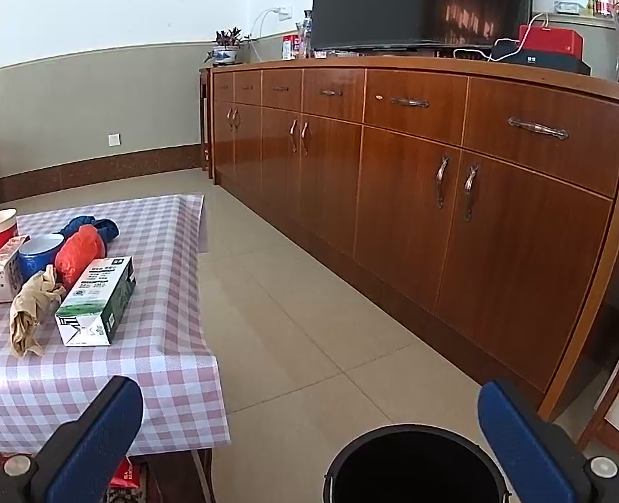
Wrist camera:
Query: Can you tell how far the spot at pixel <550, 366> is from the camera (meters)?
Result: 0.73 m
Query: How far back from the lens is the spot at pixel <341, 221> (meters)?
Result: 1.36 m
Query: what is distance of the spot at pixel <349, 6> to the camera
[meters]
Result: 1.48 m
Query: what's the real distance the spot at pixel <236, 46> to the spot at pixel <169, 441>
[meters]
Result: 2.73 m
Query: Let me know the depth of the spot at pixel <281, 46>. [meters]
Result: 2.22 m
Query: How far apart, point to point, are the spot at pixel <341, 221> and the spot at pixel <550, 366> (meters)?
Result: 0.83 m
